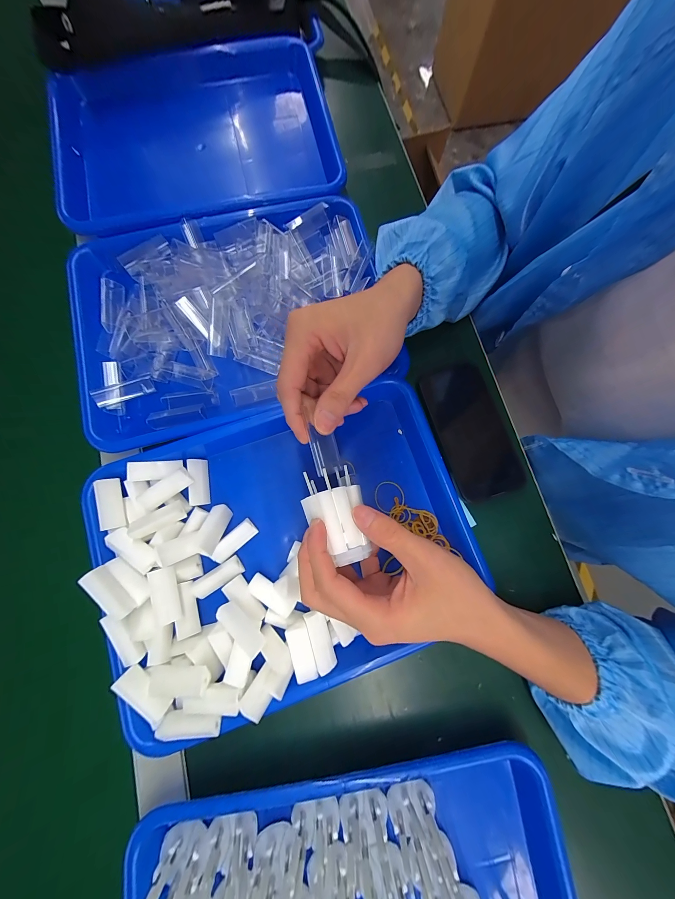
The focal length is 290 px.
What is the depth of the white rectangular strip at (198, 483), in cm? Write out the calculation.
Endpoints: (197, 459), (199, 506)
Physical span ~ 4.7 cm
Span in pixels = sqrt((199 - 197)**2 + (506 - 459)**2) = 47 px
Distance from the camera = focal length * physical span / span in pixels = 290 * 4.7 / 47 = 29.0 cm
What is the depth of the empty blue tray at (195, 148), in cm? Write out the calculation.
Endpoints: (52, 159), (329, 110)
Physical span ~ 36.1 cm
Span in pixels = sqrt((329 - 52)**2 + (159 - 110)**2) = 281 px
Distance from the camera = focal length * physical span / span in pixels = 290 * 36.1 / 281 = 37.3 cm
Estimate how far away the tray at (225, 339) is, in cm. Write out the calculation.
Endpoints: (73, 339), (376, 279)
Physical span ~ 33.5 cm
Span in pixels = sqrt((376 - 73)**2 + (339 - 279)**2) = 309 px
Distance from the camera = focal length * physical span / span in pixels = 290 * 33.5 / 309 = 31.4 cm
